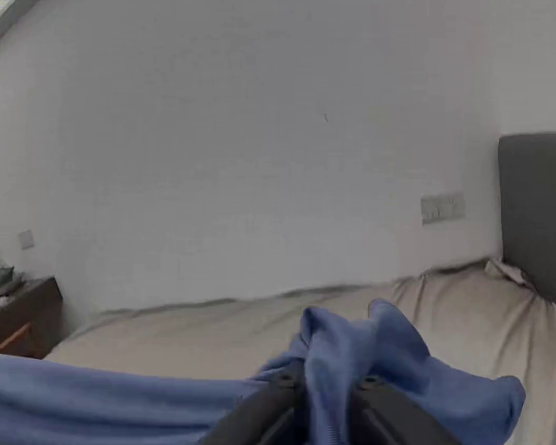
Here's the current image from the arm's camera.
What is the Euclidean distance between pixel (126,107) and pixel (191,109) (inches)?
Approximately 12.8 inches
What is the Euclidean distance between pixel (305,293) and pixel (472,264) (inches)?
Approximately 27.3 inches
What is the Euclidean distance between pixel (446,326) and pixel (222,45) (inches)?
Approximately 48.4 inches
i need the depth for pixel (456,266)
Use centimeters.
Approximately 104.9 centimeters
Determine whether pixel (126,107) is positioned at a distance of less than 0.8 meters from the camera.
No
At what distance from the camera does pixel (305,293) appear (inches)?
Approximately 45.9 inches
